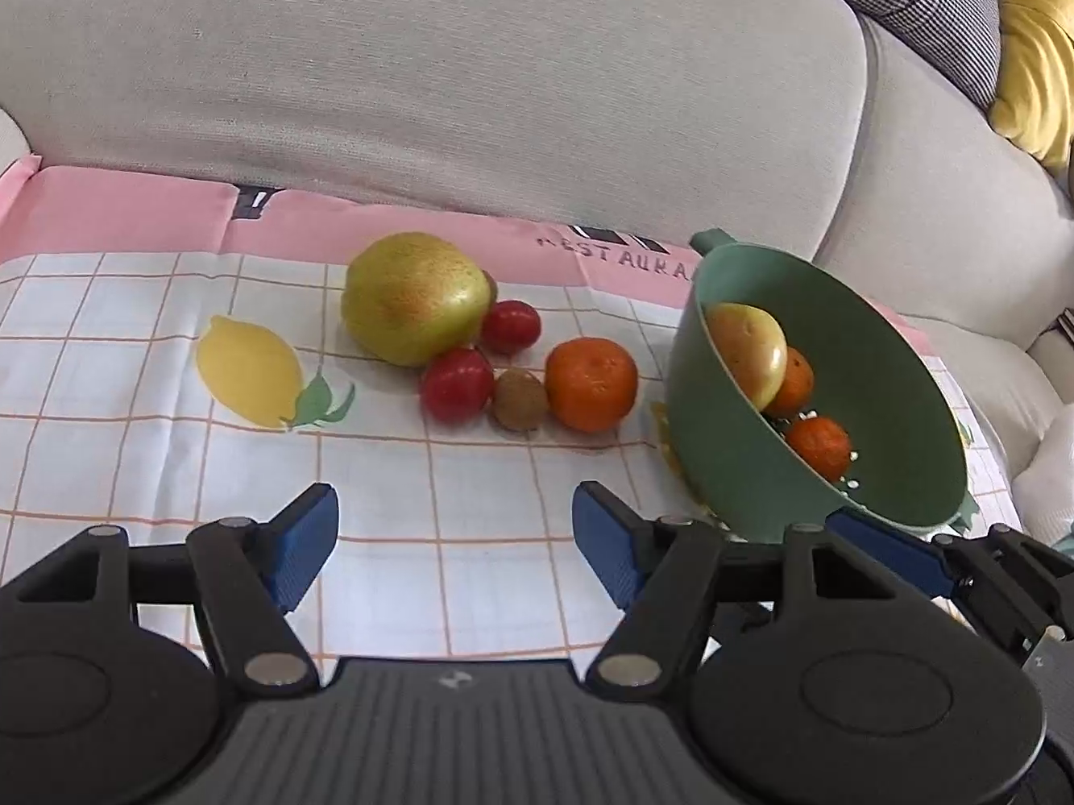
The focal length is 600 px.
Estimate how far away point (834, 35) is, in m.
0.432
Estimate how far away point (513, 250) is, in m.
0.384
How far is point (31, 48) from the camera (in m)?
0.319
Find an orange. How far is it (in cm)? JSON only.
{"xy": [590, 382], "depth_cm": 26.8}
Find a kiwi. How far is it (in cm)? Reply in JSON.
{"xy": [520, 400], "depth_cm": 27.2}
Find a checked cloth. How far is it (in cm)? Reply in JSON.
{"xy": [128, 458], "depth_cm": 21.9}
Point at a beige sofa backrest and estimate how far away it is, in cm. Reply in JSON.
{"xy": [370, 31], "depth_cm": 36.7}
